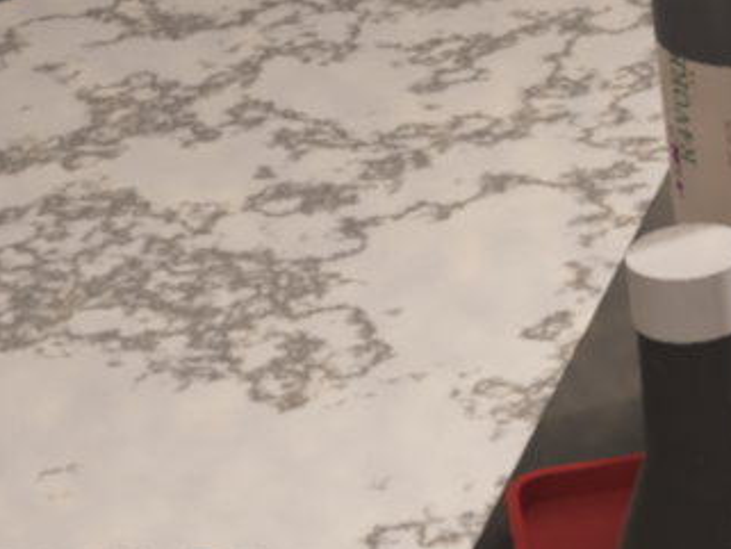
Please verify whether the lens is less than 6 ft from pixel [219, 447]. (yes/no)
No.
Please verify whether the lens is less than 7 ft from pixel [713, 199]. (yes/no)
Yes.
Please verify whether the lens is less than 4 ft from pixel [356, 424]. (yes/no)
No.
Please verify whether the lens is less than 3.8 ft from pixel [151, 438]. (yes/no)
No.
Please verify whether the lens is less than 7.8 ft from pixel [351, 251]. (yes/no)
No.
